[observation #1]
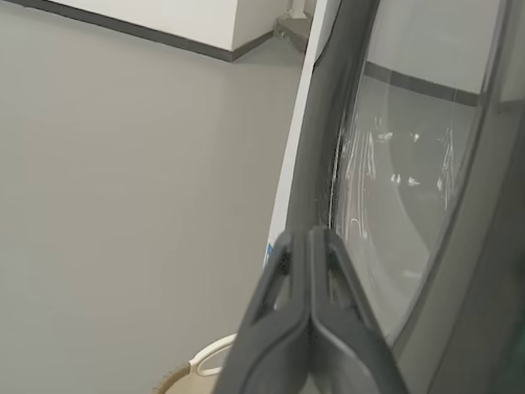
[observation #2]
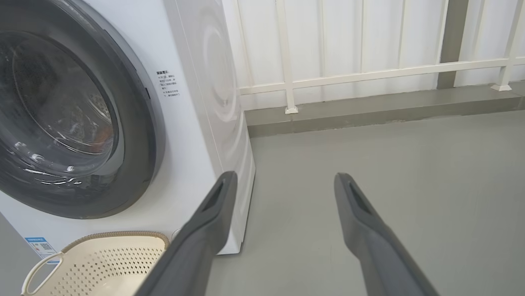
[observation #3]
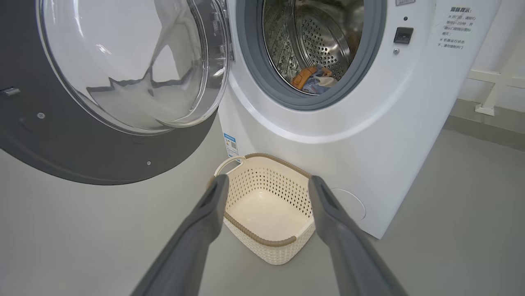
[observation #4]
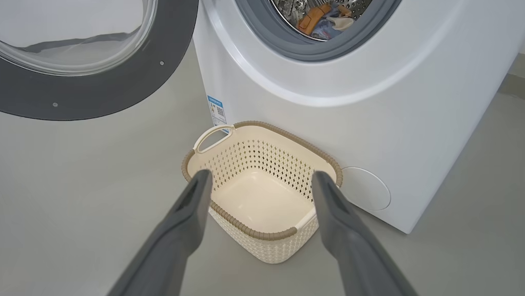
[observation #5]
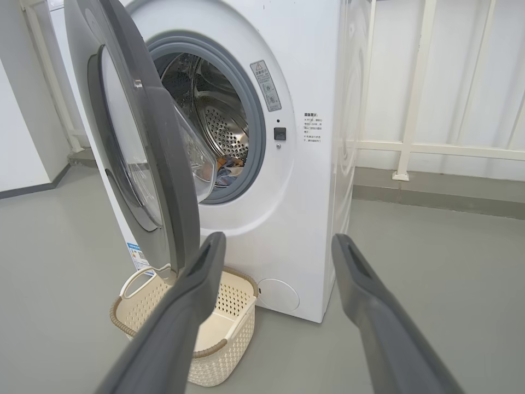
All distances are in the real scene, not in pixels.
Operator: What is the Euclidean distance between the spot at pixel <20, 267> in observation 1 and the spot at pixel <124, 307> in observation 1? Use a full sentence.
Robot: From the spot at pixel <20, 267> in observation 1 to the spot at pixel <124, 307> in observation 1 it is 16.4 cm.
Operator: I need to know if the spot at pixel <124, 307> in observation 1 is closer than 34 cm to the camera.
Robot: no
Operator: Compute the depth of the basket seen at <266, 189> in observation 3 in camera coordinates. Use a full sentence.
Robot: By my estimate, the basket seen at <266, 189> in observation 3 is 62.7 cm from the camera.
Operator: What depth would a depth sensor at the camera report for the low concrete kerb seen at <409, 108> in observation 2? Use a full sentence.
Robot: The z-distance from the camera to the low concrete kerb seen at <409, 108> in observation 2 is 111.9 cm.
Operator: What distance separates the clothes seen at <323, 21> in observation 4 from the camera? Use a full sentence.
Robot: Seen from the camera, the clothes seen at <323, 21> in observation 4 lies at a depth of 53.5 cm.
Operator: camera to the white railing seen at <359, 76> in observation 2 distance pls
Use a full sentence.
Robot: The white railing seen at <359, 76> in observation 2 appears at a camera distance of 114.0 cm.
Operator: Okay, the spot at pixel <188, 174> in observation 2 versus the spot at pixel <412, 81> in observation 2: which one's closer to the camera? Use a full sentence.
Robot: Looking at the spot at pixel <188, 174> in observation 2 and the spot at pixel <412, 81> in observation 2, what sits nearer the lens is the spot at pixel <188, 174> in observation 2.
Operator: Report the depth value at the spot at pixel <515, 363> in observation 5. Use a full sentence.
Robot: The spot at pixel <515, 363> in observation 5 lies at roughly 49.0 cm from the camera.
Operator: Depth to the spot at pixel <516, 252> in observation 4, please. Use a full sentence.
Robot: The spot at pixel <516, 252> in observation 4 lies at roughly 44.0 cm from the camera.
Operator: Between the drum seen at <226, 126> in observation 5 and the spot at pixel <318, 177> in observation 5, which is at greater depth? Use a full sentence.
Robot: Between the drum seen at <226, 126> in observation 5 and the spot at pixel <318, 177> in observation 5, the greater distance from the camera belongs to the drum seen at <226, 126> in observation 5.
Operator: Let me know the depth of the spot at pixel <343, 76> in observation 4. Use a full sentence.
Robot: From the lens, the spot at pixel <343, 76> in observation 4 is about 38.8 cm away.
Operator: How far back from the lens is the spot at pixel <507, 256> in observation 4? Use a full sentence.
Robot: Looking through the camera, the spot at pixel <507, 256> in observation 4 is about 43.6 cm away.
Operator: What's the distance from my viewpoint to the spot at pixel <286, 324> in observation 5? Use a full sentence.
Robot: Along the camera's viewing axis, the spot at pixel <286, 324> in observation 5 is 61.9 cm out.
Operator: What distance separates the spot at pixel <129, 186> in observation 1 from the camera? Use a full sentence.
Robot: Looking through the camera, the spot at pixel <129, 186> in observation 1 is about 93.6 cm away.
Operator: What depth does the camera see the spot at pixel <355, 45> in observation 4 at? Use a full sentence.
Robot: The z-distance from the camera to the spot at pixel <355, 45> in observation 4 is 35.5 cm.
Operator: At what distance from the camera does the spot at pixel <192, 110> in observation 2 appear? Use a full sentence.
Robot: The depth of the spot at pixel <192, 110> in observation 2 is 44.9 cm.
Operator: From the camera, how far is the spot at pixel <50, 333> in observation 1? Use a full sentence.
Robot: Seen from the camera, the spot at pixel <50, 333> in observation 1 lies at a depth of 65.5 cm.
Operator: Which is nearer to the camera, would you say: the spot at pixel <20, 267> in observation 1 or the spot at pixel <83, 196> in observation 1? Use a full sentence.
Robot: Comparing how far the spot at pixel <20, 267> in observation 1 and the spot at pixel <83, 196> in observation 1 are from the camera, the nearer is the spot at pixel <20, 267> in observation 1.
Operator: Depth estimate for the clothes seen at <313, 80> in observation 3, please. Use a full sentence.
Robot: The clothes seen at <313, 80> in observation 3 has a depth from the camera of 58.3 cm.
